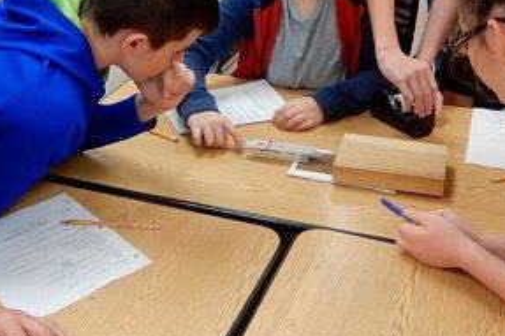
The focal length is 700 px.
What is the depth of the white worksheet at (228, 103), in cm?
159.2
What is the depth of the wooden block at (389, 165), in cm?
124.2
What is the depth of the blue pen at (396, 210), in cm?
116.6
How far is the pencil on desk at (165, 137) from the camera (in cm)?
144.7
